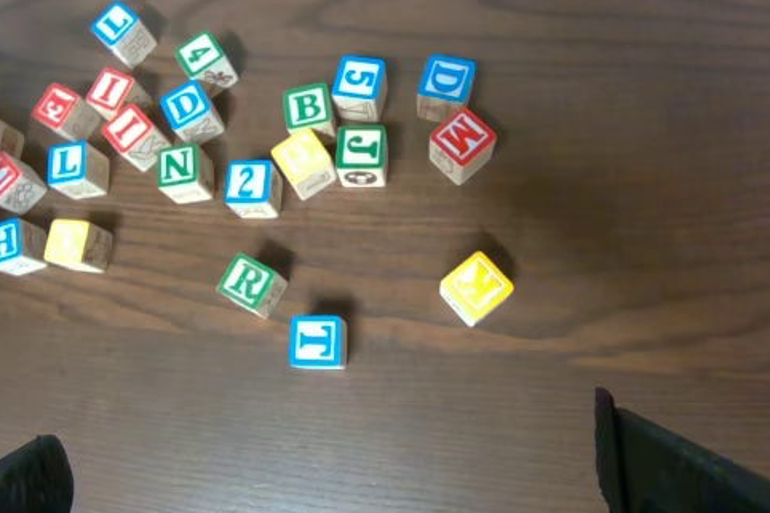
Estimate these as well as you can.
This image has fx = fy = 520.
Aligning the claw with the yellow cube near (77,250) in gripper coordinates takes 167 mm left and 58 mm down.
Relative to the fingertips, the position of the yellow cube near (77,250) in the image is higher.
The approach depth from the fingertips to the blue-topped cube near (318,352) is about 189 mm.
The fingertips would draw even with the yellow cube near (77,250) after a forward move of 256 mm.
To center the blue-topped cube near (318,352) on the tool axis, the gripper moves 2 mm left and 95 mm down.
